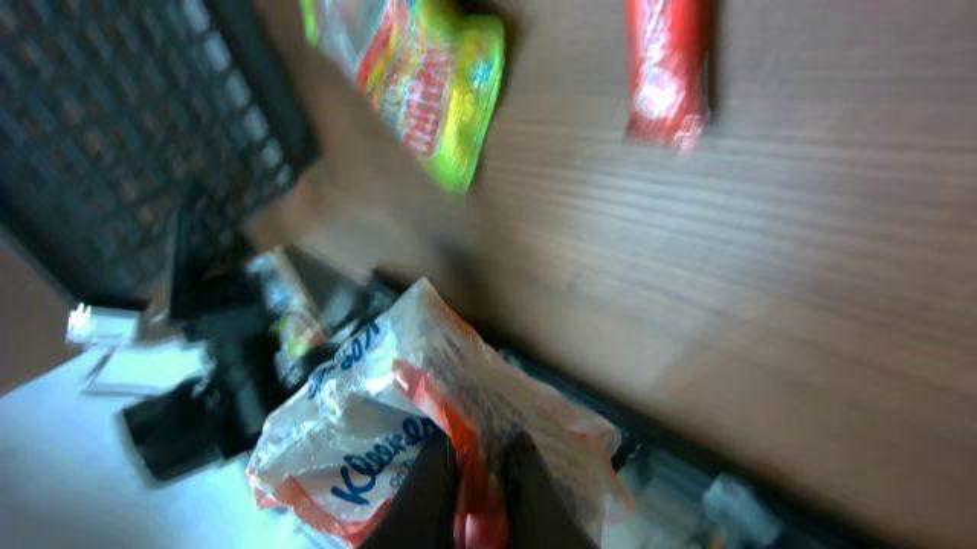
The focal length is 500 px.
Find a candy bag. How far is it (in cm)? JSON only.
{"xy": [666, 31], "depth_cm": 17.6}
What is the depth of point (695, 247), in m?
0.230
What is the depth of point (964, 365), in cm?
17.1
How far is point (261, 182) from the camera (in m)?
0.521
